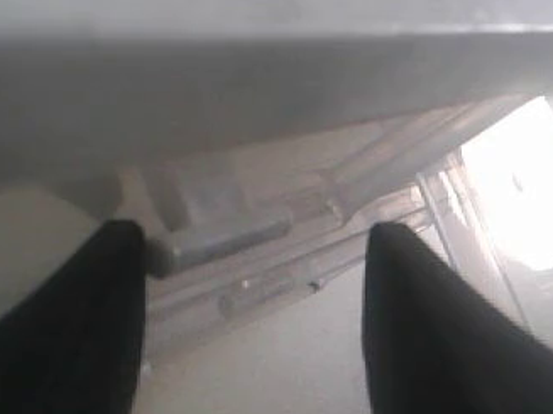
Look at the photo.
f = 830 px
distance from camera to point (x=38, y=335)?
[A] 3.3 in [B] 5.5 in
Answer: A
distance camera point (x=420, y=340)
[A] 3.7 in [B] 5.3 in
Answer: A
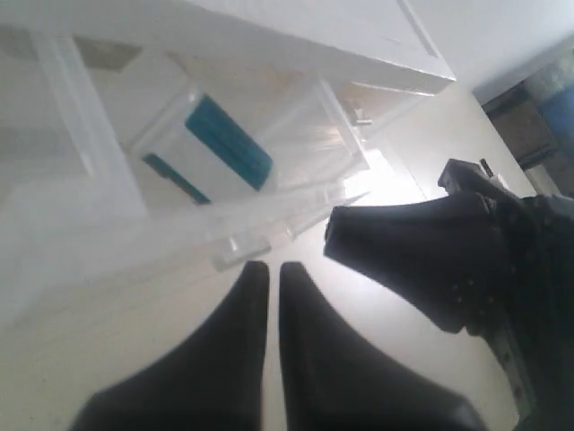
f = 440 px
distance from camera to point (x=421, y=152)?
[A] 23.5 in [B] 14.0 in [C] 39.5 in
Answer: C
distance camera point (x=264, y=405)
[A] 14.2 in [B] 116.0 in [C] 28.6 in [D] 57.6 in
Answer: A
